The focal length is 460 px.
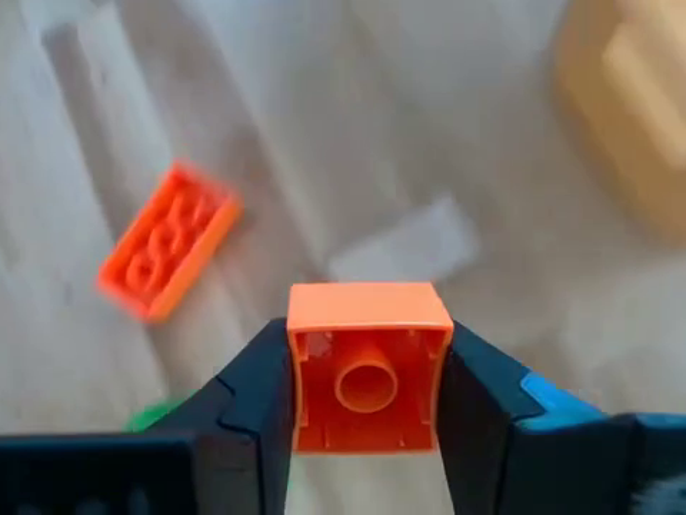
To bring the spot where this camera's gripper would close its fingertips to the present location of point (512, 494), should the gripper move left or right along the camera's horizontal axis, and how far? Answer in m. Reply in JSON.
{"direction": "right", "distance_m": 0.020}

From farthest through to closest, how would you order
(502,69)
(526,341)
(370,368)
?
(502,69)
(526,341)
(370,368)

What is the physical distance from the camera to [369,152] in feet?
0.748

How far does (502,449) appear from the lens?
2.63 inches

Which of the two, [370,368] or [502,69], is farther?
[502,69]

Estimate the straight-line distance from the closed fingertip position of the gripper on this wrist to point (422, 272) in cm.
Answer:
11.3

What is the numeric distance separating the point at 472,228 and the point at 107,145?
188 mm

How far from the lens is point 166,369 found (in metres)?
0.215

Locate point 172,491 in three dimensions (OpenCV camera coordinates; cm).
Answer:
(-1.5, 2.0, 3.9)

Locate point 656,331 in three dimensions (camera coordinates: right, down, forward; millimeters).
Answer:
(136, 32, 209)

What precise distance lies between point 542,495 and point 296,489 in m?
0.171

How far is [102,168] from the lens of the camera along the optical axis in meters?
0.230

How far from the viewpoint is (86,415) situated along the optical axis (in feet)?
0.696

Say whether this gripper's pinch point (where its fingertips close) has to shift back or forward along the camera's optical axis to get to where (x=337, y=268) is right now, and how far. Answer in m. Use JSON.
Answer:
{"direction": "forward", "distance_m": 0.110}

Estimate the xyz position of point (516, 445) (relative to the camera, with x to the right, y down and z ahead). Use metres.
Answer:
(0.023, 0.025, 0.063)

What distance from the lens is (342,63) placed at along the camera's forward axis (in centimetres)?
23.5

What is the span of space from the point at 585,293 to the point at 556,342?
26 millimetres

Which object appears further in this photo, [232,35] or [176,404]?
[232,35]

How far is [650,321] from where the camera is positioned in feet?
0.691

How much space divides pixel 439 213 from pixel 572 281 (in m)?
0.066

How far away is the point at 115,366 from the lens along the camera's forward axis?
0.216 meters

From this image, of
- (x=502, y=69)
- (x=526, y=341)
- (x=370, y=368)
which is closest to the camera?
(x=370, y=368)

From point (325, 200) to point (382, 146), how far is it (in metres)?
0.039

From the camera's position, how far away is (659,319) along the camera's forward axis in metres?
0.210

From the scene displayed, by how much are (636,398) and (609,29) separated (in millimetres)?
172

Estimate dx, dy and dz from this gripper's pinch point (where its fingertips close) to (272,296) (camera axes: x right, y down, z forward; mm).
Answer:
(-37, 0, 109)

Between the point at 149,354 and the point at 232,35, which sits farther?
the point at 232,35
